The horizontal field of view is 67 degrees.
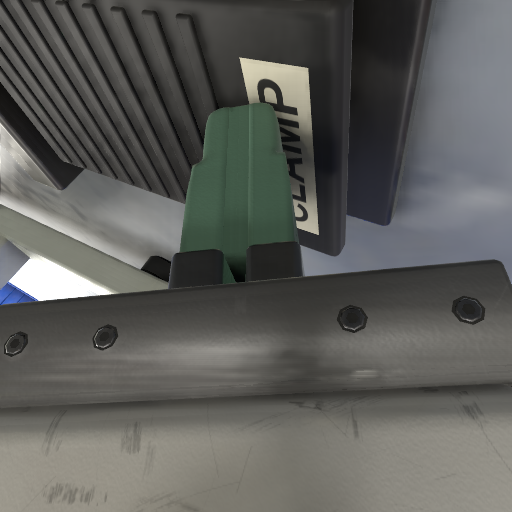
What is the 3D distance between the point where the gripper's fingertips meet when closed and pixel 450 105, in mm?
74

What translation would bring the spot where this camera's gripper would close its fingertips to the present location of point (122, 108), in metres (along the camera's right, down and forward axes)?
(-0.050, -0.023, 0.022)

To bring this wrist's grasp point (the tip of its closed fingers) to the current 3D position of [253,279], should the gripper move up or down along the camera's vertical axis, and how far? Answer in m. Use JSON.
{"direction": "down", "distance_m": 0.038}

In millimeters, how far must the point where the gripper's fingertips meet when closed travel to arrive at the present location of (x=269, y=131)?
25

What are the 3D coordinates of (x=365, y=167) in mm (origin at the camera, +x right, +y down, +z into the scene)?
(46, -37, 164)

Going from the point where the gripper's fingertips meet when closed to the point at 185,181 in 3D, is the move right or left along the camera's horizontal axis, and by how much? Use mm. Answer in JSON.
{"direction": "left", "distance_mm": 30}

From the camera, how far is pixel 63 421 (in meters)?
0.062

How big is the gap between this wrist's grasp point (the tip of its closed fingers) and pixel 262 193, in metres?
0.042

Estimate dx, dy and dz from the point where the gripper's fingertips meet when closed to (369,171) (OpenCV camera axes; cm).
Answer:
(5.0, -0.3, 3.8)

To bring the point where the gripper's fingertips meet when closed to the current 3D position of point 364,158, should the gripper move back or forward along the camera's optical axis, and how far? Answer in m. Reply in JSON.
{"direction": "forward", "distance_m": 0.033}

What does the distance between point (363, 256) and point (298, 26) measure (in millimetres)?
172

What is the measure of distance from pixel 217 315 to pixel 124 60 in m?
0.103

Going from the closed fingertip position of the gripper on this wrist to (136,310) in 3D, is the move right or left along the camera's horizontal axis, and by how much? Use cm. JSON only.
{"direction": "left", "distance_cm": 2.0}

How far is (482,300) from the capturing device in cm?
6.1

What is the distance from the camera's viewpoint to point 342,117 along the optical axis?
0.105 meters

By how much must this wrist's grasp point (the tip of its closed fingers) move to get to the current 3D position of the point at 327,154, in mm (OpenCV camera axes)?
(23, 3, -11)

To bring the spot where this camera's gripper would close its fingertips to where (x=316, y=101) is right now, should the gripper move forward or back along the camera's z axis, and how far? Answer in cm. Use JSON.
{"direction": "back", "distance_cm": 2.5}

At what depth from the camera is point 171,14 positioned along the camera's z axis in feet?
0.339

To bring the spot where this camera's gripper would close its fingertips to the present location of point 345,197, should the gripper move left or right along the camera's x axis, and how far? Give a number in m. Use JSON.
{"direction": "right", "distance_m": 0.033}

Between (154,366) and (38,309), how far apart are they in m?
0.029
